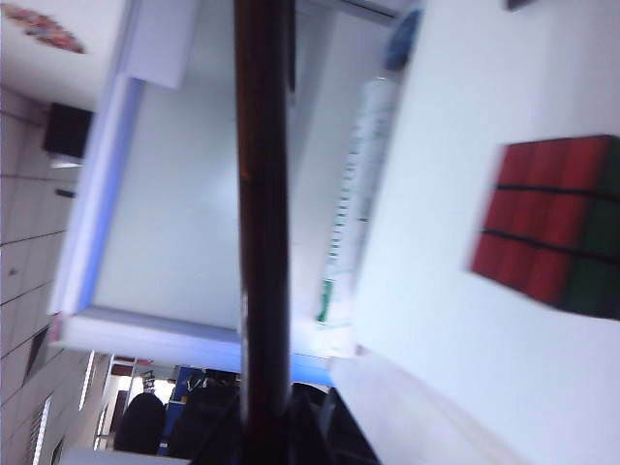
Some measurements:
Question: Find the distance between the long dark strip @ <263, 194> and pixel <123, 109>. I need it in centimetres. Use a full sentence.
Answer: distance from the long dark strip @ <263, 194> to pixel <123, 109> is roughly 65.6 cm

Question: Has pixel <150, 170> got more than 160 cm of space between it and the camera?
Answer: No.

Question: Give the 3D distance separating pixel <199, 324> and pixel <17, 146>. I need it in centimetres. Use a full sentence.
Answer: The estimated distance from pixel <17, 146> to pixel <199, 324> is 378.7 cm.

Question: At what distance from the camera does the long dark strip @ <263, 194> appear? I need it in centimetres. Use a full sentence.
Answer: By my estimate, the long dark strip @ <263, 194> is 8.6 cm from the camera.

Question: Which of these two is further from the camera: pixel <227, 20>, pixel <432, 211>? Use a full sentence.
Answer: Comparing pixel <432, 211> and pixel <227, 20>, the more distant object is pixel <227, 20>.

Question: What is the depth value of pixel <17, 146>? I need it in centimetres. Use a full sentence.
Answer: In this image, the depth of pixel <17, 146> is roughly 363.4 cm.

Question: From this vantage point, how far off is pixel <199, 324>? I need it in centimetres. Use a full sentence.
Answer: The camera's distance to pixel <199, 324> comes out to 71.4 cm.

